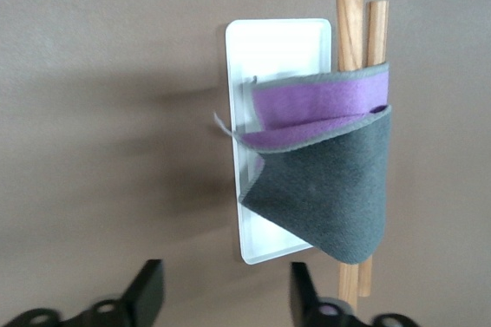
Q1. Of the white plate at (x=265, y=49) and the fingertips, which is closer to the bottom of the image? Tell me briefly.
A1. The fingertips are nearer the bottom of the image than the white plate at (x=265, y=49).

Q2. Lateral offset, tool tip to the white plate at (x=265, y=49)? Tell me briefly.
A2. My estimate is 2.6 centimeters to the right.

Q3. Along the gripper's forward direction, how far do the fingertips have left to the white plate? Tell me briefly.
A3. 15.8 centimeters from the fingertips.

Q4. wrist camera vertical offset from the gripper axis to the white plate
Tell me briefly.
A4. Just 15.2 centimeters up.

